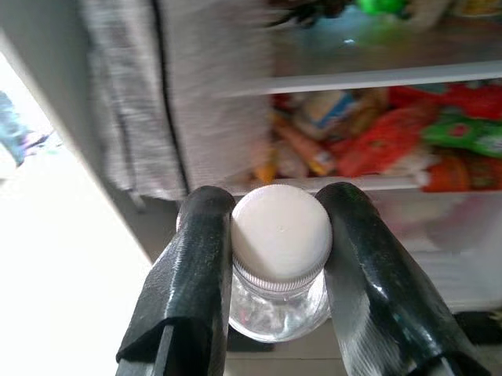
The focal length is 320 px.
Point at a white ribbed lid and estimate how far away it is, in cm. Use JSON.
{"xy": [281, 227], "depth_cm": 8.0}
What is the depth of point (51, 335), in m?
0.863
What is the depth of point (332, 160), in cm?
51.7
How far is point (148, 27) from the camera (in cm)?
27.9
